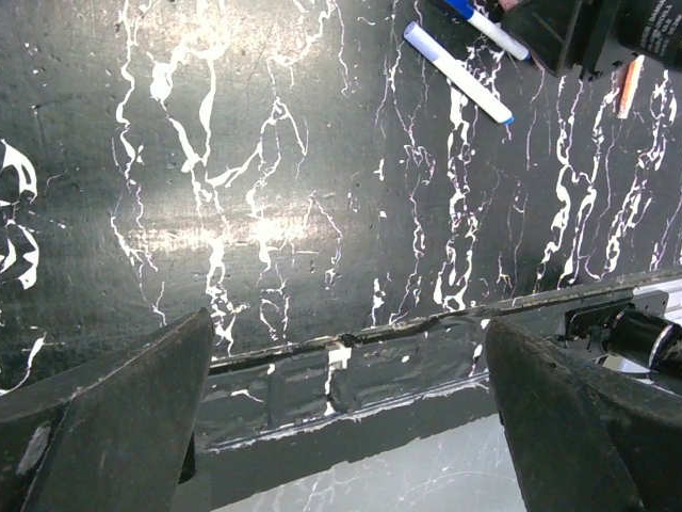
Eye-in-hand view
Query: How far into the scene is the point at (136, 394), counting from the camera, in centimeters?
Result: 9.9 cm.
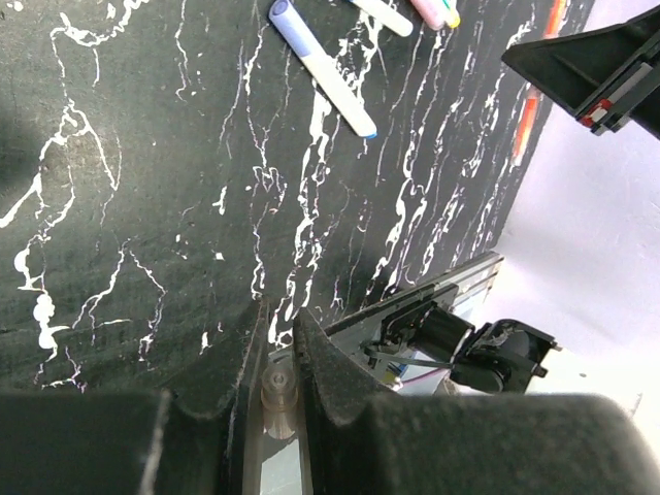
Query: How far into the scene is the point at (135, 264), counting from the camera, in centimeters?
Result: 20.9 cm.
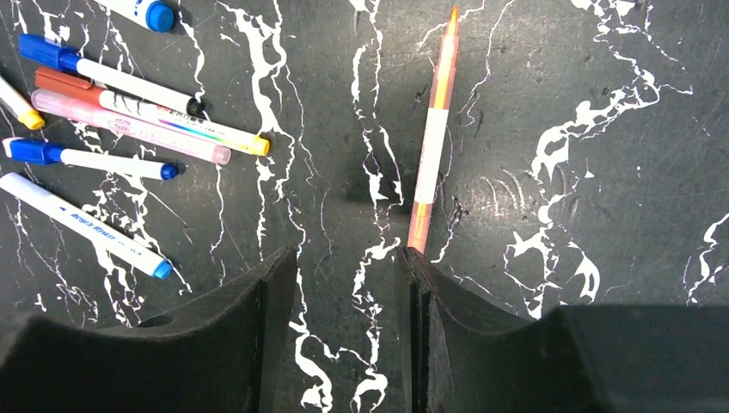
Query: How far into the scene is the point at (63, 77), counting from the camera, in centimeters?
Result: 20.6 cm.
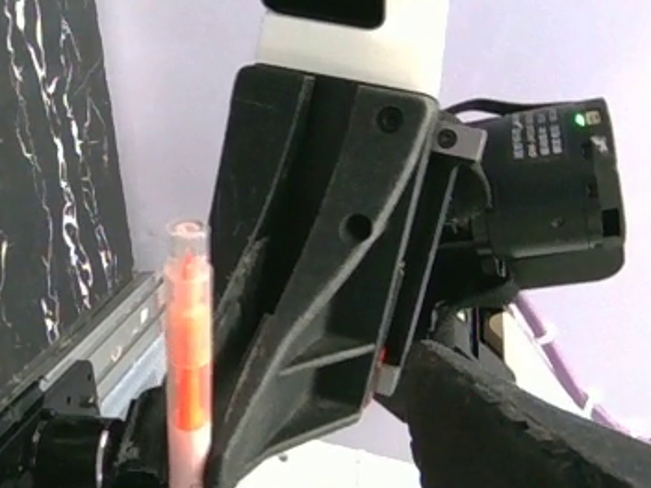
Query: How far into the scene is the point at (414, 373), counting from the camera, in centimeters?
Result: 14.7 cm.
